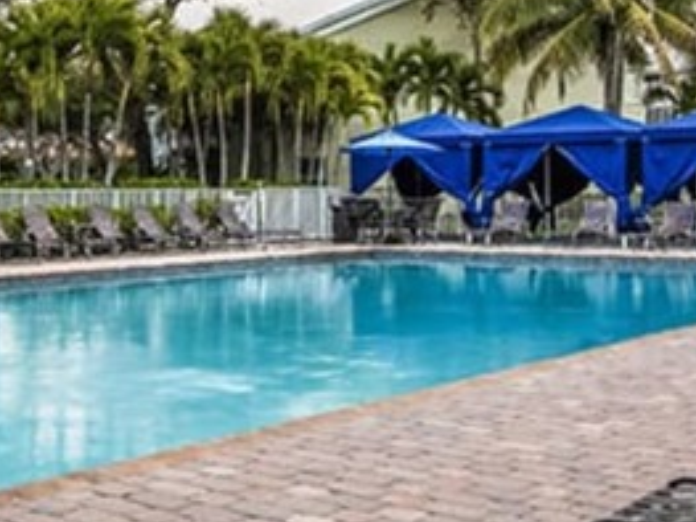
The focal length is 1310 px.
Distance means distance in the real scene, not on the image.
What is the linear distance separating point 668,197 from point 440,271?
5100 millimetres

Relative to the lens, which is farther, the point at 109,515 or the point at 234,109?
the point at 234,109

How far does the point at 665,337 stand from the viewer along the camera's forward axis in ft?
34.9

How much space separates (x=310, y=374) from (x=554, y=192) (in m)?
16.5

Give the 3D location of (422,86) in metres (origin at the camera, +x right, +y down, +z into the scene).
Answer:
(1.67, -4.03, 30.58)

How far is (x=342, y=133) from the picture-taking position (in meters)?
31.4

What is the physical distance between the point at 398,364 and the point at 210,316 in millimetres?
3745

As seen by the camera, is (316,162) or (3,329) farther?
(316,162)

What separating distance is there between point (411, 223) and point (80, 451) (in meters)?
17.5

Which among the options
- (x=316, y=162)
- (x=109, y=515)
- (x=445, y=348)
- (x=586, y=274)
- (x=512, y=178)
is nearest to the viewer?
(x=109, y=515)

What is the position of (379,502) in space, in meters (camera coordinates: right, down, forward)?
(0.11, 0.89, 4.95)

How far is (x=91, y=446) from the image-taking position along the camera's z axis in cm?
743

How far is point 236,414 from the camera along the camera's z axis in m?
8.70

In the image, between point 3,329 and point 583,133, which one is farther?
point 583,133

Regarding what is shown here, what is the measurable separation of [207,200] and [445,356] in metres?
12.0

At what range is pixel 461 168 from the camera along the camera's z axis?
25368mm

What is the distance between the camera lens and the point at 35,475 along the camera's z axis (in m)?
6.67

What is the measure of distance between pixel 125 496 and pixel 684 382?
14.4ft

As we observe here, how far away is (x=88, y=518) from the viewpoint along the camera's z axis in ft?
15.0

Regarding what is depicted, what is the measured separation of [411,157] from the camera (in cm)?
2528

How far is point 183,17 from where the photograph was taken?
33274 millimetres

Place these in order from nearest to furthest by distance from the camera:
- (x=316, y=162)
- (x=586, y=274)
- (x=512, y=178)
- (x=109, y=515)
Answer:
(x=109, y=515) → (x=586, y=274) → (x=512, y=178) → (x=316, y=162)

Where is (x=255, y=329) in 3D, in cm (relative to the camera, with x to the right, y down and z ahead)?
(-95, 70, 1334)
